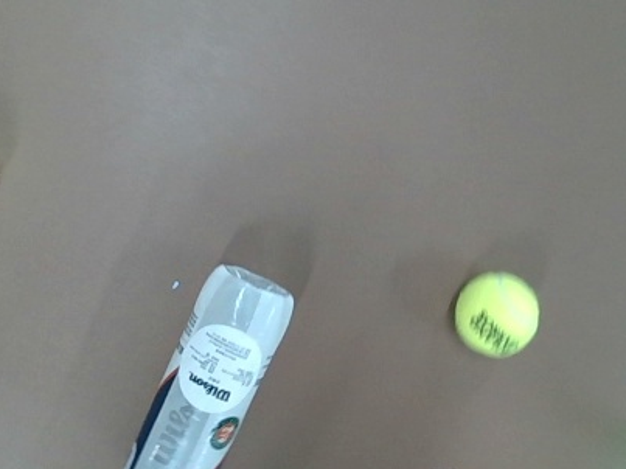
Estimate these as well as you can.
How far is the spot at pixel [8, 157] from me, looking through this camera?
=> Roughly 0.473 m.
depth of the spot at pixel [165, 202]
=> It's about 0.496 m away.
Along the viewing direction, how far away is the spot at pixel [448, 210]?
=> I'd say 0.535 m.
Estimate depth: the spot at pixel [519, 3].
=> The camera is 0.519 m from the spot at pixel [519, 3].
